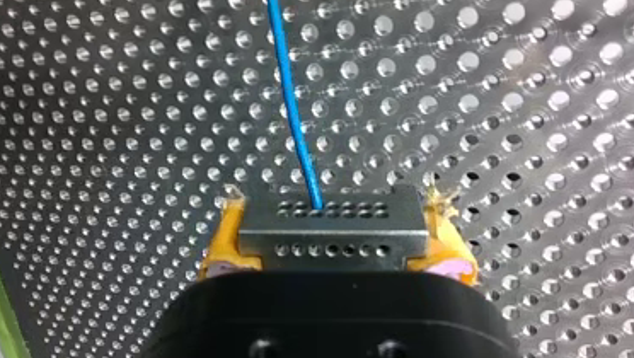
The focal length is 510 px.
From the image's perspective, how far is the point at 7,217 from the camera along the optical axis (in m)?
0.439

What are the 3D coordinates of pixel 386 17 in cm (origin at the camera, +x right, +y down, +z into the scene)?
(3.4, -7.9, 25.4)

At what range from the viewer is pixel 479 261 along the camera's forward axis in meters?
0.285

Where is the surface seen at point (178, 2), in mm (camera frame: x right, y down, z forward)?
(-79, -100, 300)

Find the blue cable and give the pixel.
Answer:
(292, 106)

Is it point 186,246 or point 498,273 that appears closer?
point 498,273

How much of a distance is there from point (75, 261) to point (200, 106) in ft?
0.657

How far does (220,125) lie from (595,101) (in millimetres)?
207

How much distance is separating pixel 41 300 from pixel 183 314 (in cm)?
45.2

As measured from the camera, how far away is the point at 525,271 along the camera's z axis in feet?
0.907

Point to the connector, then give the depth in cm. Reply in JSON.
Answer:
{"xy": [329, 239], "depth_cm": 11.4}

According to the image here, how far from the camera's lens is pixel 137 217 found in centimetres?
37.8

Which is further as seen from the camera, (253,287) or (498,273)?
(498,273)

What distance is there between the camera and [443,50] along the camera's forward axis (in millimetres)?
249

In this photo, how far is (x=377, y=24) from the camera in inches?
10.13

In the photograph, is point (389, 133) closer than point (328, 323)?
No

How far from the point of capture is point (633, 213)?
0.801 feet

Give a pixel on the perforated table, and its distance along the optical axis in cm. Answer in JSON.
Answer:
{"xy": [549, 113], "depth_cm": 24.1}

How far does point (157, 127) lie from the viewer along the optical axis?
1.114 feet
